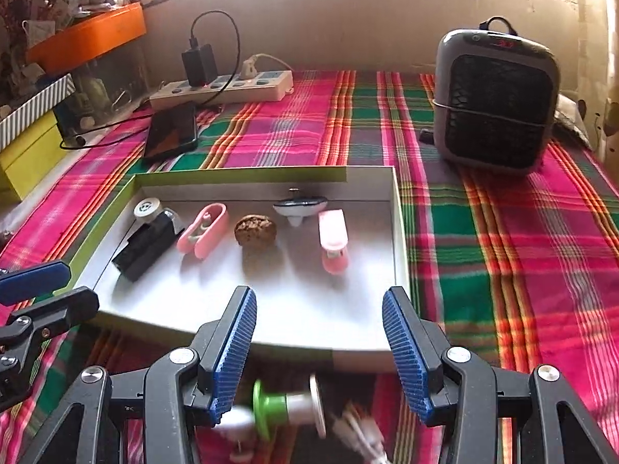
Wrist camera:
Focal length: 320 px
[request] Would a rightward swipe starting at the walnut at [255, 230], as seen by the camera, head toward the grey heater at [494, 101]?
A. yes B. no
[reply] A
[request] Pushing the grey heater at [494, 101] leftward: does that bring it nearer the image centre?
A. yes B. no
[reply] A
[request] Is the sign of range_to(the black charger block at [146, 248]) minus range_to(the green-and-white spool at [288, 408]) positive or negative?
A. positive B. negative
[reply] A
[request] Under the rule 'ignore the green-and-white spool at [288, 408] unless it is the farther of it and the grey heater at [494, 101] from the lens', is the green-and-white spool at [288, 408] ignored?
A. yes B. no
[reply] A
[request] Nudge the green-and-white spool at [288, 408] a little leftward in the picture: are the black charger block at [146, 248] and the green-and-white spool at [288, 408] then further apart or closer together?
A. further apart B. closer together
[reply] B
[request] In standard image coordinates, is the x value of the pink clip at [203, 230] greater than half the image width?
A. yes B. no
[reply] B
